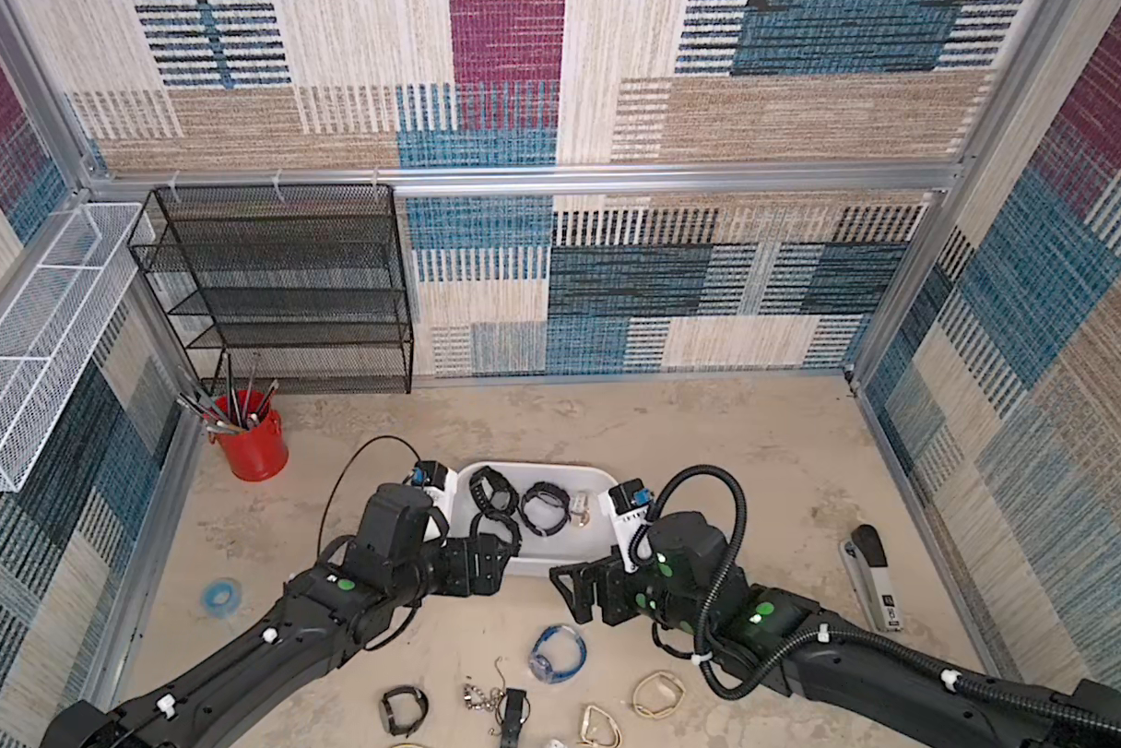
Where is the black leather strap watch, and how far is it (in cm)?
(516, 708), 87.7 cm
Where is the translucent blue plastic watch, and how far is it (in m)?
(559, 654), 0.920 m
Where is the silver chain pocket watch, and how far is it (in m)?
(474, 698), 0.877 m
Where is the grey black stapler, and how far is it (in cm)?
(865, 552), 96.5 cm
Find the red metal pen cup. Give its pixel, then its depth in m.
(257, 451), 1.102 m
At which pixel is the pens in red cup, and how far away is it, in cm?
(236, 418), 107.0 cm
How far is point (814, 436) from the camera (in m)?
1.15
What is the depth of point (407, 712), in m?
0.87
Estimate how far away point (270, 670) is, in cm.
51.9
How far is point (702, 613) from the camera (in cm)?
61.8
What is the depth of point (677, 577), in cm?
64.5
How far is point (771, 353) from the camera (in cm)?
124.8
